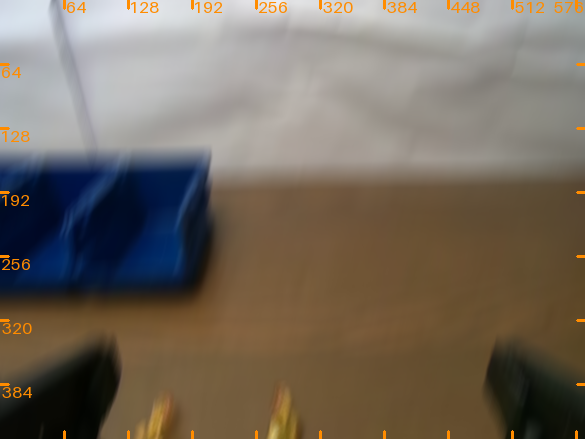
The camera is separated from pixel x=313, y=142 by 59.2 cm.
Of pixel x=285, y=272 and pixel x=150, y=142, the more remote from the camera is pixel x=150, y=142.
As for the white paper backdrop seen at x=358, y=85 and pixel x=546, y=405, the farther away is the white paper backdrop seen at x=358, y=85.
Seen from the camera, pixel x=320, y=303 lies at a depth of 36.7 cm.
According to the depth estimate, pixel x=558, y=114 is 57.7 cm from the camera.
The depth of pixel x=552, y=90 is 55.9 cm.
